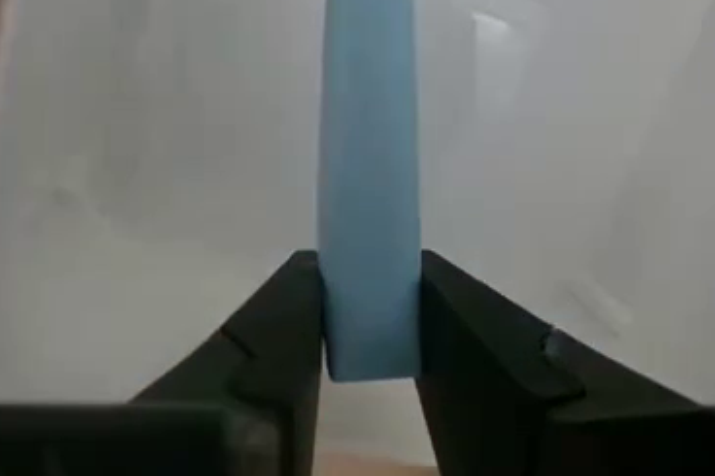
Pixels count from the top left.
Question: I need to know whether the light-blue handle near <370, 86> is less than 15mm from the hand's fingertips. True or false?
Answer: false

